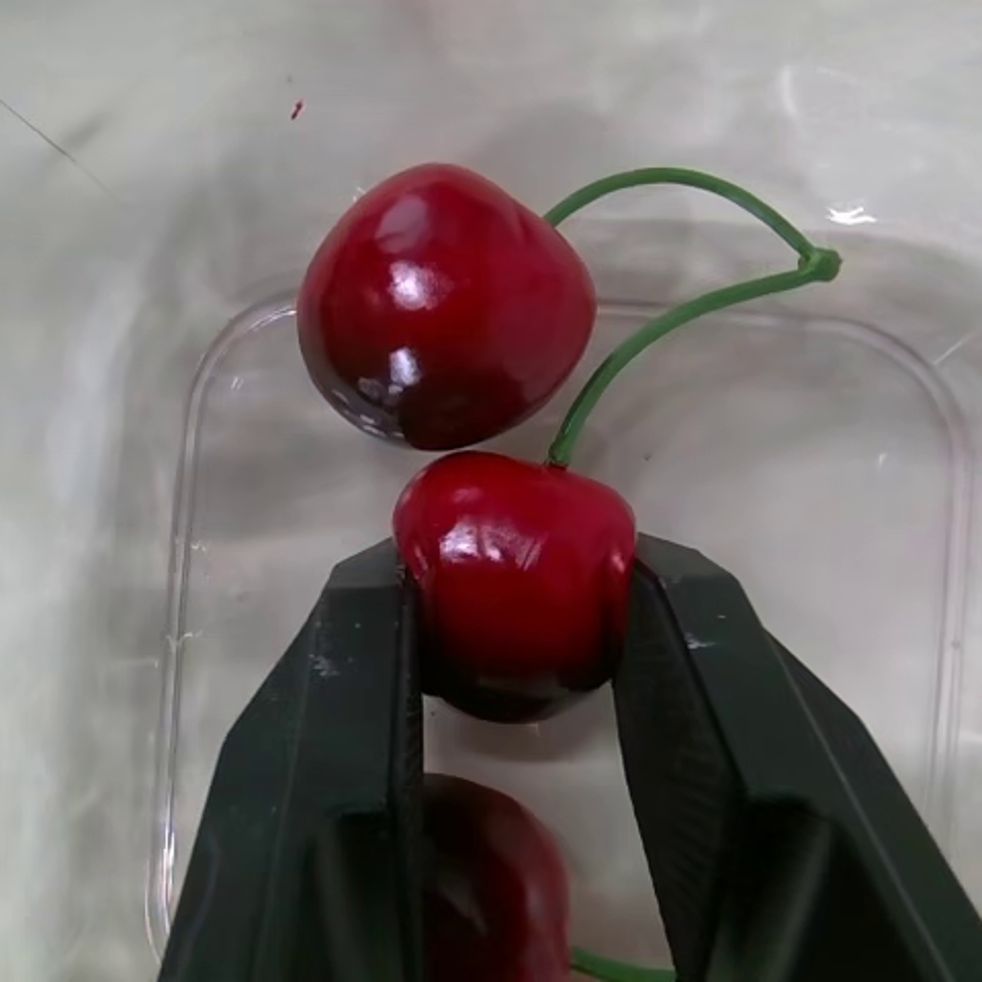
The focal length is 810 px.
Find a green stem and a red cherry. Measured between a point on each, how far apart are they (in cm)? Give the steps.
Green stem: at (817, 264), depth ≈ 10.2 cm
Red cherry: at (444, 305), depth ≈ 8.1 cm
Offset across the image ≈ 4.9 cm
Depth offset = 10.2 - 8.1 = 2.1 cm
Total distance = √(offset across the image² + depth offset²) = √(4.9² + 2.1²) = 5.3 cm
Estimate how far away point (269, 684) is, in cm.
7.1
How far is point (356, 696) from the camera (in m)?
0.067
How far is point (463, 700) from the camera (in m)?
0.087
